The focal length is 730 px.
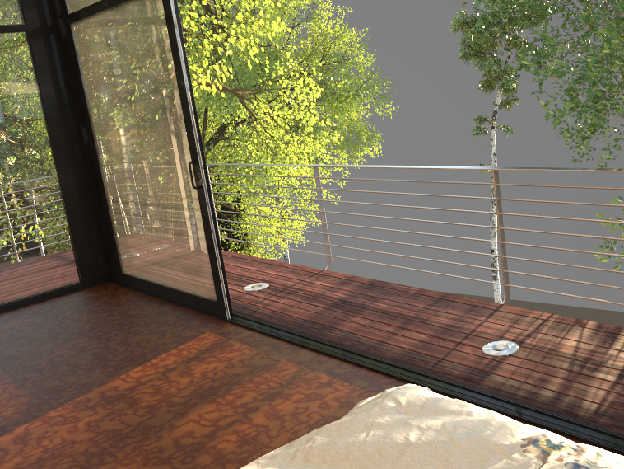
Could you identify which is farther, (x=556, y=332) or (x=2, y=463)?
(x=556, y=332)

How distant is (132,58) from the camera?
4717mm

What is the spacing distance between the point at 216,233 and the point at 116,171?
49.9 inches

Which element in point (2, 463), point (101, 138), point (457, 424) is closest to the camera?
point (457, 424)

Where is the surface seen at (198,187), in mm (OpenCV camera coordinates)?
(-663, -278, 4371)

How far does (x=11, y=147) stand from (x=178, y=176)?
66.1 inches

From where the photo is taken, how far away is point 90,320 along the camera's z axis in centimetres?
503

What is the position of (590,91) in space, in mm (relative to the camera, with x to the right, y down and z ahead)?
(3289, -1683, 8318)

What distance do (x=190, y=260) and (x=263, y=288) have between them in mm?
598

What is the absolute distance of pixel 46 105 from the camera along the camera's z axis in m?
5.64

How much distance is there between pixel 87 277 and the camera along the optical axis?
593 centimetres

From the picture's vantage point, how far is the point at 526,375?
3.08 meters

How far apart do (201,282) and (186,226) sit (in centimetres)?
37

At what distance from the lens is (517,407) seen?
2.82 meters

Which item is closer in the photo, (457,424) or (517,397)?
(457,424)

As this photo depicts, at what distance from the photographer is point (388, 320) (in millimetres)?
4054

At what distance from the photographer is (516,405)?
9.30 ft

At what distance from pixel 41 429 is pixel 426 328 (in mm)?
1900

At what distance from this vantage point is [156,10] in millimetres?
4305

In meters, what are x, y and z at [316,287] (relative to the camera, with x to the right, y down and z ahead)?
(0.03, 0.35, 4.93)

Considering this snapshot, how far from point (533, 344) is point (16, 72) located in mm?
4200

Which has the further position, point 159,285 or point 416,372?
point 159,285

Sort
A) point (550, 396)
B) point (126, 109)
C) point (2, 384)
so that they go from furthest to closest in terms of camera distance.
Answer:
point (126, 109)
point (2, 384)
point (550, 396)
